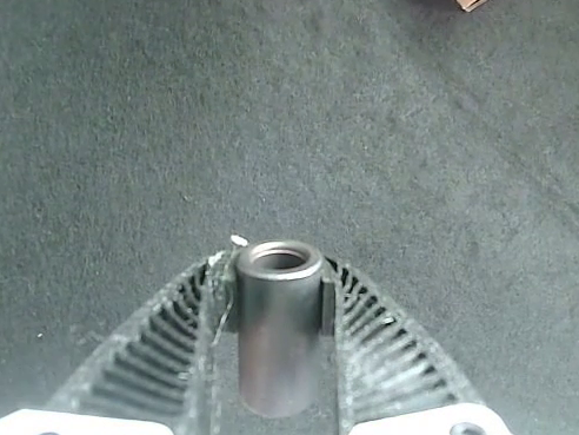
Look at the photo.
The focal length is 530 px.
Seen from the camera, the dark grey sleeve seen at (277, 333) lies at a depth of 0.122 metres.
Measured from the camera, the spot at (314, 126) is 0.251 metres away.
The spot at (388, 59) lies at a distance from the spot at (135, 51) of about 0.121 metres.
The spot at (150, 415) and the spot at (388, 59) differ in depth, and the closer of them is the spot at (150, 415).
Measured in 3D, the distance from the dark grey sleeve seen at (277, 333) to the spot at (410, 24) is 0.201 metres.
